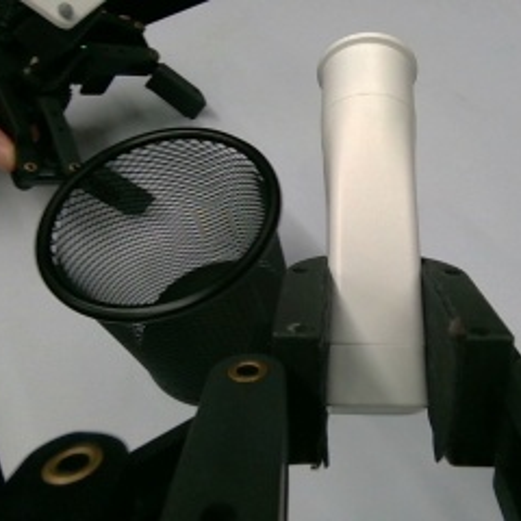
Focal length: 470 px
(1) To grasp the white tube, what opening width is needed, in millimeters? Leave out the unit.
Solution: 20
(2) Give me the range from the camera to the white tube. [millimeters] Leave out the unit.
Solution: 107
